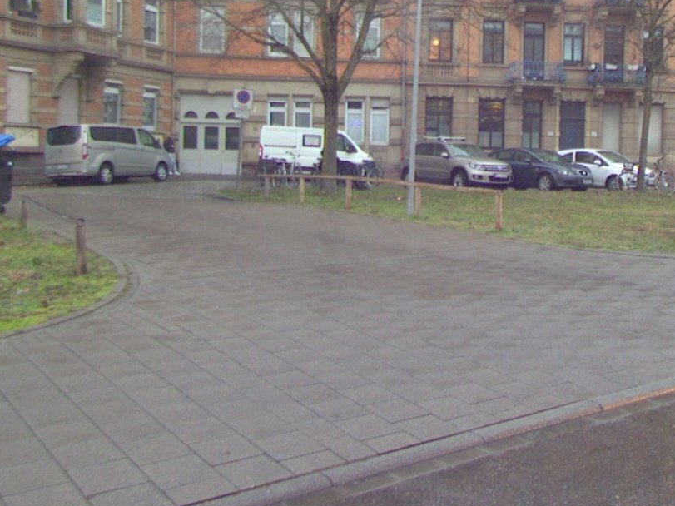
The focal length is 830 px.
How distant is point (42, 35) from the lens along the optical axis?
3001cm

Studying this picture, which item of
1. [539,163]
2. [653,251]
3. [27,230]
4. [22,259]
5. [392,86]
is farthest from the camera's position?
[392,86]

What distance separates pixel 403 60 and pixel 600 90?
9.24 meters

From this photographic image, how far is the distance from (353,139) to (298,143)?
7.44 ft

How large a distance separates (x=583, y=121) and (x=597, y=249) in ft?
93.7

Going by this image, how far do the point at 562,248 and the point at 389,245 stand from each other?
2.39 m

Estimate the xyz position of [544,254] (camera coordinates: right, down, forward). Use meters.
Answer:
(2.77, 0.02, 10.86)

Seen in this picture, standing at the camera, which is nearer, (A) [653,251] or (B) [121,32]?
(A) [653,251]

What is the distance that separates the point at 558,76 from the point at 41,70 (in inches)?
854

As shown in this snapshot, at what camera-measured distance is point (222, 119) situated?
37.6 meters

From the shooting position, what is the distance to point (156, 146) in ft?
99.2

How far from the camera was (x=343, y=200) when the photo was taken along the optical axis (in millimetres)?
18912

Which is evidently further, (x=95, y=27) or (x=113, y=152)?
(x=95, y=27)

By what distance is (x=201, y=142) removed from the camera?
3771cm

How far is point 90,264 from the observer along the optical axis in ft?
31.9

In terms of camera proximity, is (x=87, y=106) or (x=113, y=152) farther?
(x=87, y=106)

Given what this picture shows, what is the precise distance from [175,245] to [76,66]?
2257 centimetres

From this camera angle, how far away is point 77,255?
10591mm

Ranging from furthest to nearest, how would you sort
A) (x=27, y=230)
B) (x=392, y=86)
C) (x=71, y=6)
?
(x=392, y=86), (x=71, y=6), (x=27, y=230)

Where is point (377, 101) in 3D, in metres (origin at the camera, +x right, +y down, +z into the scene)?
(1.86, -6.73, 37.59)

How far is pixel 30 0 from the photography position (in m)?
29.6

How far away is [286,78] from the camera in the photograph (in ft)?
122

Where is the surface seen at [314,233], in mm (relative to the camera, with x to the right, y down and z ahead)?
(-347, -311, 13084)
